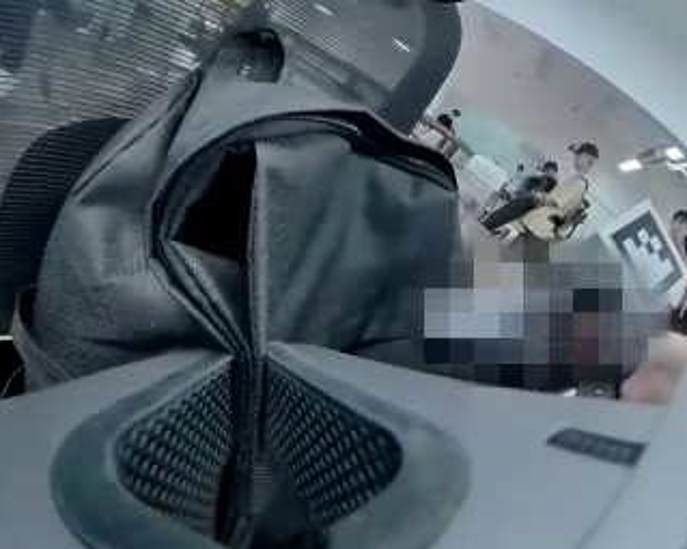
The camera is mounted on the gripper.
Question: Is point column 1, row 130 or is point column 5, row 274 the farther one from the camera? Reply in plain English.
Answer: Point column 5, row 274, by depth.

Question: Give the 3D distance separating point column 539, row 102 and point column 352, row 54. Round it. Reply in plain English.
Answer: About 498 cm apart.

Question: Assess if point column 526, row 113 is at a larger distance from the camera than point column 352, row 54.
Answer: Yes.

Question: In this image, is point column 533, row 74 over 200 cm away from the camera?
Answer: Yes.

Question: How far are point column 5, row 61 and point column 1, row 130 from each other? Round it. Reply in plain English.
Answer: Around 5 cm, point to point.

Question: closer one? point column 5, row 61 / point column 539, row 102
Reply in plain English.
Answer: Looks like point column 5, row 61.

Question: Distance of point column 533, row 74 relative to point column 5, row 274? Round it. Reply in plain English.
Answer: approx 526 cm

